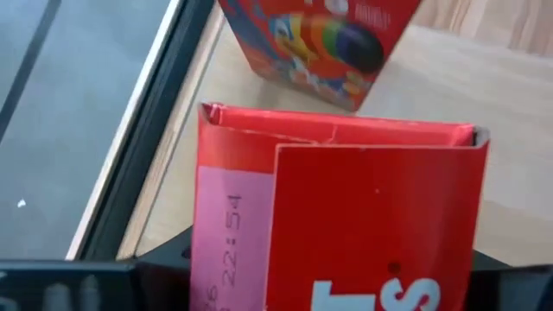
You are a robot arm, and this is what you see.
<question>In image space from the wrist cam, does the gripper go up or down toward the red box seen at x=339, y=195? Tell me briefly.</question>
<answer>Needs to go up.</answer>
